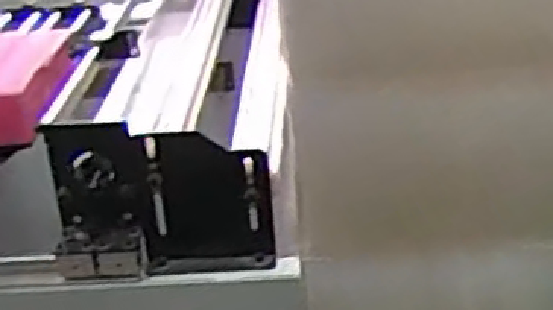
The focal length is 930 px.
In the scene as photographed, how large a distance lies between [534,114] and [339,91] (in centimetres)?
25.8

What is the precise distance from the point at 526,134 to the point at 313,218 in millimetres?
313

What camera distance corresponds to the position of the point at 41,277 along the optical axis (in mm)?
1255

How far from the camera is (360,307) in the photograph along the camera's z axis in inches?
52.14

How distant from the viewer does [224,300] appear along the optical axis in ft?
4.097

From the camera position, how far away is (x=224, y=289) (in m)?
1.244

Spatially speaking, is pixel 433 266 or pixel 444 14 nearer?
pixel 444 14

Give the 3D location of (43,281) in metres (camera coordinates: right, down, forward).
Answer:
(-0.312, 0.171, 1.256)

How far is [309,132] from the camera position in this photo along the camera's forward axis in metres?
1.257

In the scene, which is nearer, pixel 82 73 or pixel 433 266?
pixel 433 266

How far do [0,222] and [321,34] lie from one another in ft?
3.318

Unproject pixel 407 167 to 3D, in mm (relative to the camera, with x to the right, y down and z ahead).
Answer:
(180, 18, 1262)

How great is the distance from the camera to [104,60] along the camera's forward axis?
1.490 metres

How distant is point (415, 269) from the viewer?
1.299 metres

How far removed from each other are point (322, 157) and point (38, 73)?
492 millimetres

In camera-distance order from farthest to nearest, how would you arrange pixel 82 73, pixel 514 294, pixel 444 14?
pixel 82 73 → pixel 514 294 → pixel 444 14

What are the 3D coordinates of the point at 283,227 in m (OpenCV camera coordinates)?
(0.010, 0.102, 1.304)

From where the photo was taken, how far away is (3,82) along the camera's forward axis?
147.6 cm

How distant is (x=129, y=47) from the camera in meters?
1.492

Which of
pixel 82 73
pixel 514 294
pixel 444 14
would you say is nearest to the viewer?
pixel 444 14

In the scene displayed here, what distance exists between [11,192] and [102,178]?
0.685 meters

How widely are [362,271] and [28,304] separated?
460 mm
